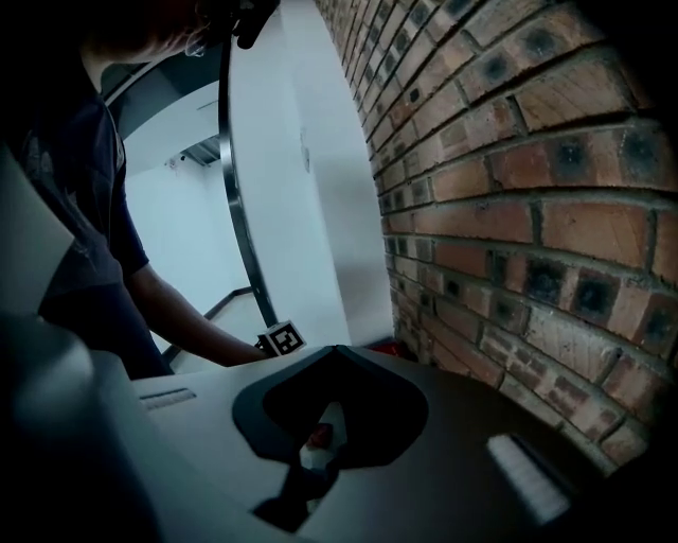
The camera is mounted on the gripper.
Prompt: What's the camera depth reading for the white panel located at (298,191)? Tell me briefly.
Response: 606 mm from the camera.

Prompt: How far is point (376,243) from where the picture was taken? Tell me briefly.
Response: Close to 525 mm.

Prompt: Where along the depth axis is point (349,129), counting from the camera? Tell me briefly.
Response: Estimated at 433 mm.

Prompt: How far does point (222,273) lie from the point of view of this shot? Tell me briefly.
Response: Somewhere near 3273 mm.

